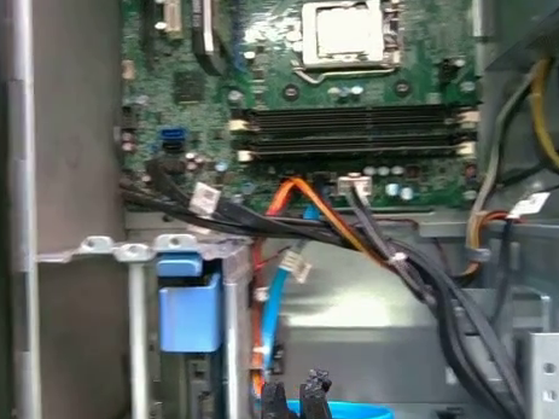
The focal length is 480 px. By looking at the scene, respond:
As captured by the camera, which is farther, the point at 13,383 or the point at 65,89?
the point at 65,89

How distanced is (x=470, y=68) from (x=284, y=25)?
130mm

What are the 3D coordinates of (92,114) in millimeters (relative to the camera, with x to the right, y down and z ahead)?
(-116, -59, 292)

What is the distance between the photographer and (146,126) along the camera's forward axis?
1.108ft

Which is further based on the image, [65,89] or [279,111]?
[279,111]

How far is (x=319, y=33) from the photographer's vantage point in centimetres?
32.9

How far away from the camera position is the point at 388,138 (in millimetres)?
319

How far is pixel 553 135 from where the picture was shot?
1.086ft

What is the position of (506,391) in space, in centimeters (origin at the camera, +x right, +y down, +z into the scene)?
(10.5, 8.4, 22.1)

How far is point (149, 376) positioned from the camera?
19.8cm

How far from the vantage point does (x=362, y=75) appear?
32.9 centimetres

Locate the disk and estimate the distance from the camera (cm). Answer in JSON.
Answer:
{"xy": [190, 309], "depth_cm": 19.3}

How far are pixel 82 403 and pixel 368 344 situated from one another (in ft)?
0.636

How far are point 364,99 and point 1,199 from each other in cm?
23.3

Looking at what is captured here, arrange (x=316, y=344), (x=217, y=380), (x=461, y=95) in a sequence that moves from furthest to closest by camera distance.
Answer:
(x=316, y=344) → (x=461, y=95) → (x=217, y=380)

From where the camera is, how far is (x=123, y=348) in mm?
339

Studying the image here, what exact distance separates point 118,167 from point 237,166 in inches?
3.30

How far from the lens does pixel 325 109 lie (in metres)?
0.326
